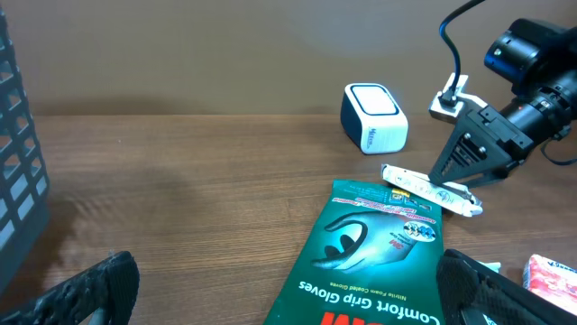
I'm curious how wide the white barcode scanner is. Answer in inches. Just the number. 4.4
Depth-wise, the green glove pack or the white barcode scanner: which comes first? green glove pack
